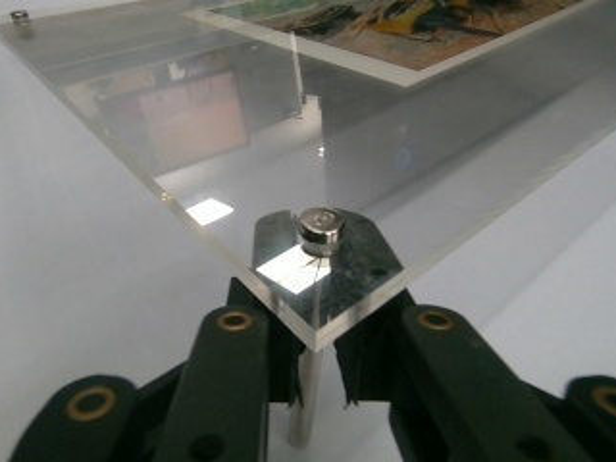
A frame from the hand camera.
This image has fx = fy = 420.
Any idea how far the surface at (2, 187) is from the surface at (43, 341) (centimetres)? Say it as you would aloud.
seven centimetres
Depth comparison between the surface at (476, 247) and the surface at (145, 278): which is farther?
the surface at (476, 247)
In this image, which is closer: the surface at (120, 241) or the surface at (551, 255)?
the surface at (120, 241)
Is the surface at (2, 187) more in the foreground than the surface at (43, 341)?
no
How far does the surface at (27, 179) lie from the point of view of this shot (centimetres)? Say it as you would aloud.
fifteen centimetres
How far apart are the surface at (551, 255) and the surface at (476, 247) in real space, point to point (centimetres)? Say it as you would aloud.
three centimetres
